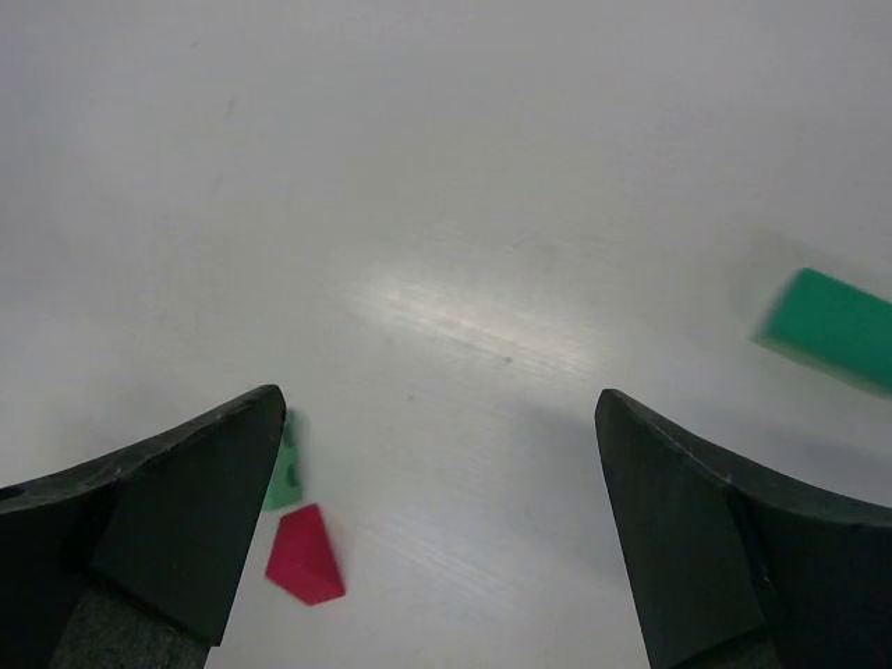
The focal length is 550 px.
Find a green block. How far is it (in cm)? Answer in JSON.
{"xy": [828, 324], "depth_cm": 22.4}
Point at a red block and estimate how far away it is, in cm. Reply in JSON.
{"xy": [301, 567], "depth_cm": 31.3}
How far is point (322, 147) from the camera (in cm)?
35.9
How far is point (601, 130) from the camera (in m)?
0.300
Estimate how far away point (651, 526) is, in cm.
10.6
